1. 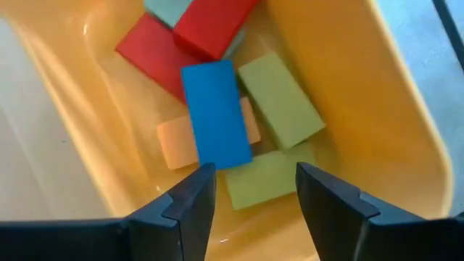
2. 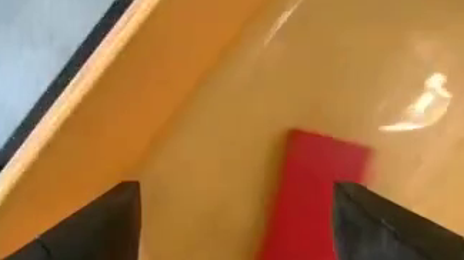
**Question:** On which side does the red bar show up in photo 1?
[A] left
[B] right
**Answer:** A

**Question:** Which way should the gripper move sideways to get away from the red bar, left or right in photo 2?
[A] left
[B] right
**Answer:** A

